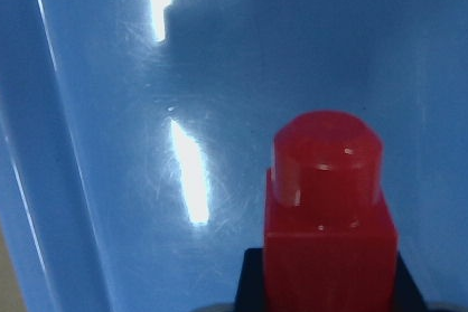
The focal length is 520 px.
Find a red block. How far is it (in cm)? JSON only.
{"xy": [330, 234], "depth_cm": 12.2}
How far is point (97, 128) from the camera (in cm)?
22.7
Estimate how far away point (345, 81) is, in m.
0.232
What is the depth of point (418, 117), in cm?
24.1
